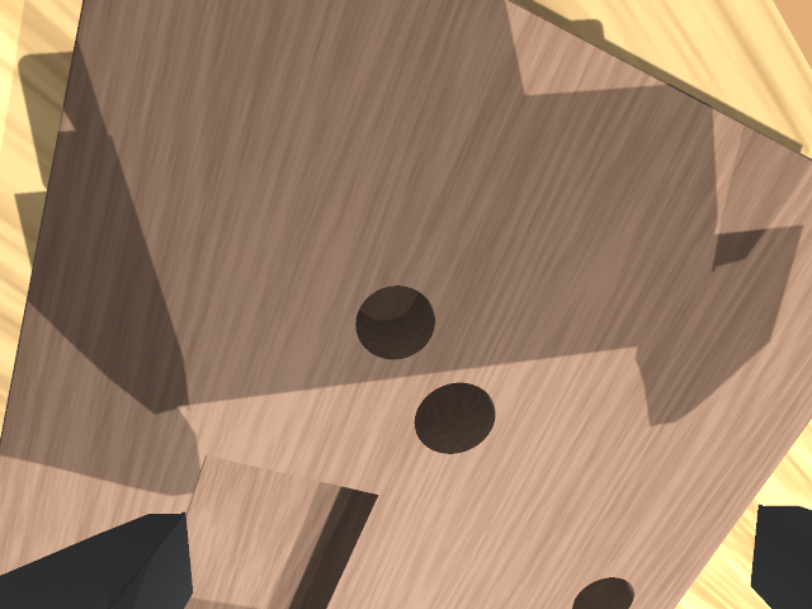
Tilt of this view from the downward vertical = 22°
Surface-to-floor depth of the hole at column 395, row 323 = 0.8 in
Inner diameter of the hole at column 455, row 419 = 0.7 in
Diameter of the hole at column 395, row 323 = 0.6 in
